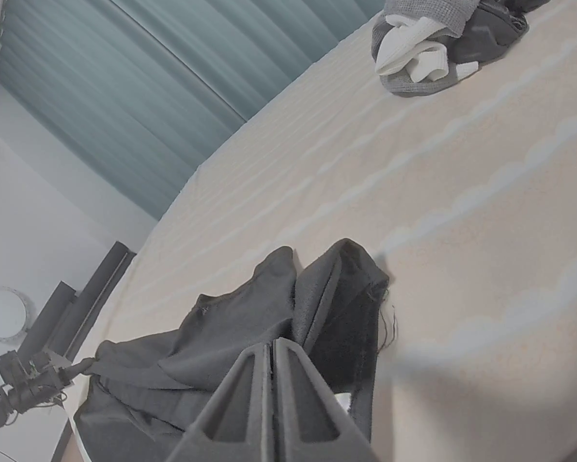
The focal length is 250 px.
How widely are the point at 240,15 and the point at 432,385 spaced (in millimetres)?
1684

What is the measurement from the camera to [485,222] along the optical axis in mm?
128

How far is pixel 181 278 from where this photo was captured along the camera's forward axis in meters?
0.43

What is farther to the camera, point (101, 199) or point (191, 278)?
point (101, 199)

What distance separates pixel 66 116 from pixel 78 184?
0.67 metres

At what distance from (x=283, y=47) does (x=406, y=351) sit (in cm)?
157.7

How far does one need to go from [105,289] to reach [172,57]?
1975 millimetres

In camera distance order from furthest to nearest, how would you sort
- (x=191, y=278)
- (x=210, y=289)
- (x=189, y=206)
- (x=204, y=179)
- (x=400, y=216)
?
(x=204, y=179)
(x=189, y=206)
(x=191, y=278)
(x=210, y=289)
(x=400, y=216)

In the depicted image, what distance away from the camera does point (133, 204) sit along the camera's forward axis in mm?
2377

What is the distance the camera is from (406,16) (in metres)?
0.20

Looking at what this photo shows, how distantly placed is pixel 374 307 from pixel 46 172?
112.90 inches

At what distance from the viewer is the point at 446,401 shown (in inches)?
3.63

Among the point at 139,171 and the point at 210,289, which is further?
the point at 139,171

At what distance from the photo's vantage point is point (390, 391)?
113mm

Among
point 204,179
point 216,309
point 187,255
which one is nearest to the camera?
point 216,309

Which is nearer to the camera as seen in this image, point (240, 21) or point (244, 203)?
point (244, 203)

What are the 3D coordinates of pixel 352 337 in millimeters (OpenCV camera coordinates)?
(35, 58, 132)

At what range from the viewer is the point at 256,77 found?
1.38 meters

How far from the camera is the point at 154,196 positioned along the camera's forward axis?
2.27m

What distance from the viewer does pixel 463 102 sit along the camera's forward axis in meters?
0.19

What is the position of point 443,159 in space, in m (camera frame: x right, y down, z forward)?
(0.123, -0.054, 0.177)

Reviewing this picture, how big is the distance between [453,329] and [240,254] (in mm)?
259

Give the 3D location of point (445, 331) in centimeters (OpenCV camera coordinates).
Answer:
(8.0, 5.1, 11.3)
